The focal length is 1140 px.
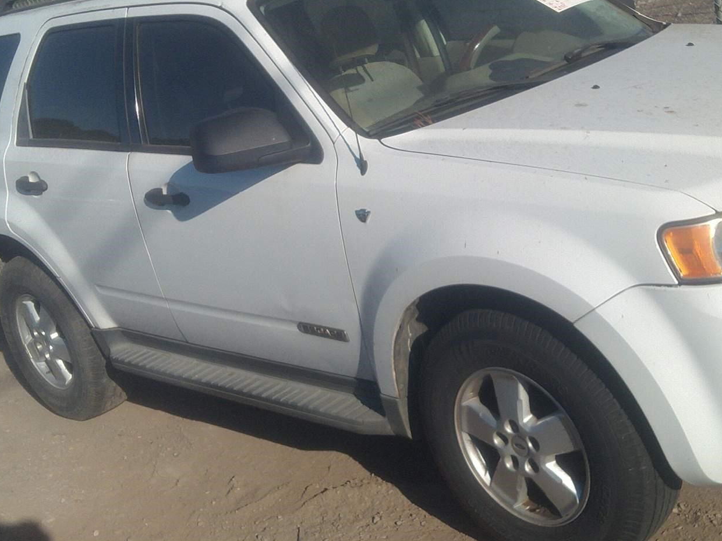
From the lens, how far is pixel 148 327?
4.84 meters

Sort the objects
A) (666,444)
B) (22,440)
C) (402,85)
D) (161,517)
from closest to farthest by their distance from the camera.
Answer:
(666,444) → (402,85) → (161,517) → (22,440)

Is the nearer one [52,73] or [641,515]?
[641,515]

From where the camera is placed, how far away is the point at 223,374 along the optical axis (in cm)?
450

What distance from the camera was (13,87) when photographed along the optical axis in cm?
525

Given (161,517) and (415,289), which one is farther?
(161,517)

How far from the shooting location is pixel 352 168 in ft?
11.8

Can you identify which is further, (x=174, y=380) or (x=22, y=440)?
(x=22, y=440)

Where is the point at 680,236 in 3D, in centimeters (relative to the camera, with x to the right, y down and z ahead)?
(82, -9, 287)

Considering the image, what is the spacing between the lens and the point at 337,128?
3.69 m

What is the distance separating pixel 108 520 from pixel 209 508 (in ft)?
1.44

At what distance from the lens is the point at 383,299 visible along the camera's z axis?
3546 millimetres

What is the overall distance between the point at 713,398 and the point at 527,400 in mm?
603

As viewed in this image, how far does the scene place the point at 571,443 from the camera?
326 cm

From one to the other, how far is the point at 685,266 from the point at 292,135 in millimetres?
1463

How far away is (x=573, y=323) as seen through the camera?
303 centimetres

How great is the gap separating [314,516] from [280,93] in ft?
5.20

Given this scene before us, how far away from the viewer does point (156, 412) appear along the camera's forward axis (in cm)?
563

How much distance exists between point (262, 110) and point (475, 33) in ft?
3.06

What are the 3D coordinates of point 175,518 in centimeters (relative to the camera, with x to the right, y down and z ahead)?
(-72, 97, 457)

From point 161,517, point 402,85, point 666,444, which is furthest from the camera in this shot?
point 161,517

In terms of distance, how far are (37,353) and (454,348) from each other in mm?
2948

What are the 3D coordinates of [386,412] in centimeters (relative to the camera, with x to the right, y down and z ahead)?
(9, 46, 377)
